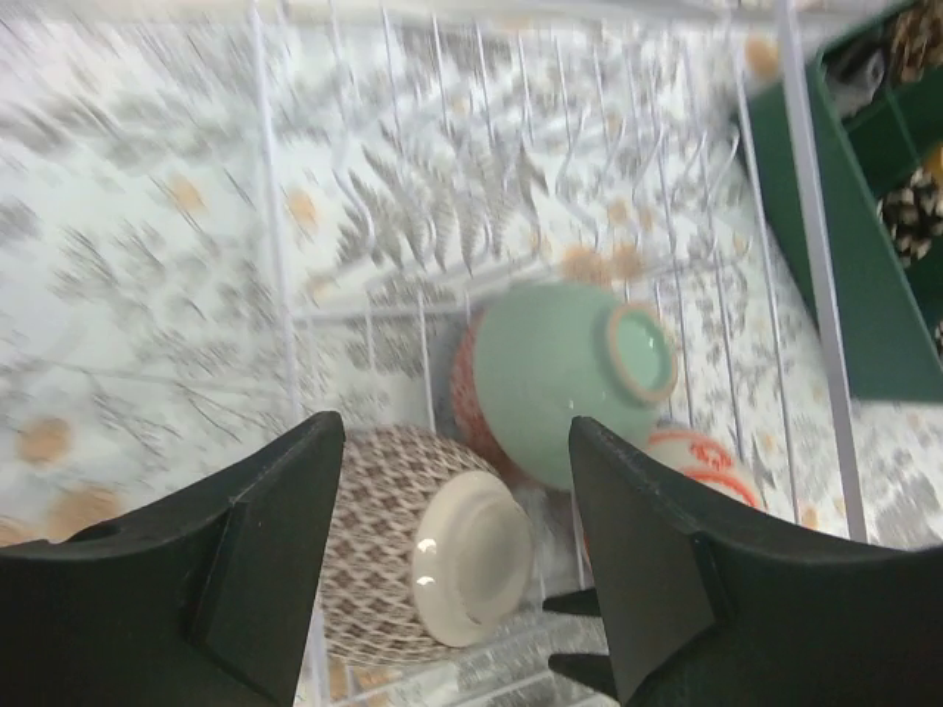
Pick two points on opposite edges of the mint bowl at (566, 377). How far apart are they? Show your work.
Physical span ≈ 10.9 cm
Edge pixels: (465, 334), (654, 423)
Span in the image = √((654 − 465)² + (423 − 334)²) = 209 px
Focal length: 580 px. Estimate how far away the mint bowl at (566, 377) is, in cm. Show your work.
Distance = focal length × physical span ÷ span in the image = 580 × 10.9 ÷ 209 = 30.2 cm
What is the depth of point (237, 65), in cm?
30.8
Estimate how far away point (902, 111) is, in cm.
47.3
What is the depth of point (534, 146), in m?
0.388
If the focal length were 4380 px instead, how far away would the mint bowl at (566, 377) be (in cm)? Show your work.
Distance = focal length × physical span ÷ span in the image = 4380 × 10.9 ÷ 209 = 228.4 cm
